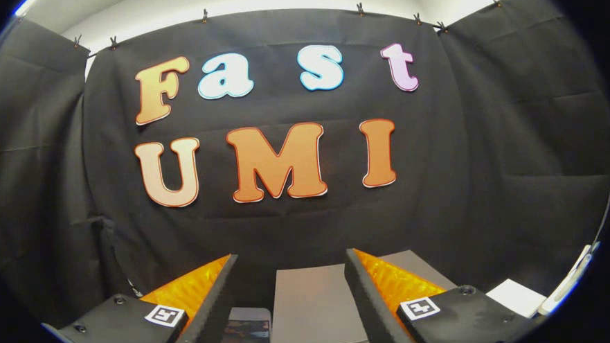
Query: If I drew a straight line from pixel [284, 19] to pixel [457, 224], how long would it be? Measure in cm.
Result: 145.1 cm
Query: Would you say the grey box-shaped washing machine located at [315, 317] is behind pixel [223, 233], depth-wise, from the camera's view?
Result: no
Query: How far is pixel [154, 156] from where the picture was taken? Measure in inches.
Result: 30.7 in
